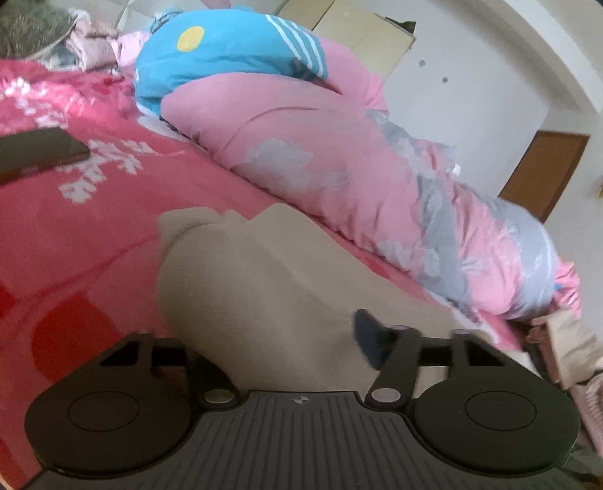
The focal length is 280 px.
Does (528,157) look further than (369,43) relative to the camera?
Yes

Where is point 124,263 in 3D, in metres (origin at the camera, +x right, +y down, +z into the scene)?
(-0.102, 0.008, 0.140)

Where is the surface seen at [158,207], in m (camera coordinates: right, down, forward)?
(-0.114, -0.033, 0.202)

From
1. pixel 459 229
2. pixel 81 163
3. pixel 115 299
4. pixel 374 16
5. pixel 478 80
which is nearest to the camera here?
pixel 115 299

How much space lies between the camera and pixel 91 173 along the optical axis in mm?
179

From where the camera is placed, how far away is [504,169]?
2.308 metres

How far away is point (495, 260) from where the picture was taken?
1.626ft

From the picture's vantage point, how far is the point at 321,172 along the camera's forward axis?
37.9 centimetres

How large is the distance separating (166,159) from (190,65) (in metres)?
0.216

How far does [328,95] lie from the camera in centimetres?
43.5

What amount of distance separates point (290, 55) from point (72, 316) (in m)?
0.452

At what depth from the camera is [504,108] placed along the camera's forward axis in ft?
6.756

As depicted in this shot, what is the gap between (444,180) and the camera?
1.927ft

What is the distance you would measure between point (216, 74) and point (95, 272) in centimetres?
36.5

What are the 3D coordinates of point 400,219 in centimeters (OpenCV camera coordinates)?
(15.5, -4.7, 42.9)

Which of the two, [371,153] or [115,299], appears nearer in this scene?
[115,299]

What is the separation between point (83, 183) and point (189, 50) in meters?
0.352

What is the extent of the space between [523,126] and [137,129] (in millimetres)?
3308

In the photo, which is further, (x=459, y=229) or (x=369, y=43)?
(x=369, y=43)

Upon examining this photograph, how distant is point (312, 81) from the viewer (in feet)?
1.439

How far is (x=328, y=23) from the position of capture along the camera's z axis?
165.8 cm

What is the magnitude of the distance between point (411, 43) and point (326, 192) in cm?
220.6

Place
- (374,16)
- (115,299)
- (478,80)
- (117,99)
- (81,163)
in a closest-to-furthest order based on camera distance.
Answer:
(115,299)
(81,163)
(117,99)
(374,16)
(478,80)
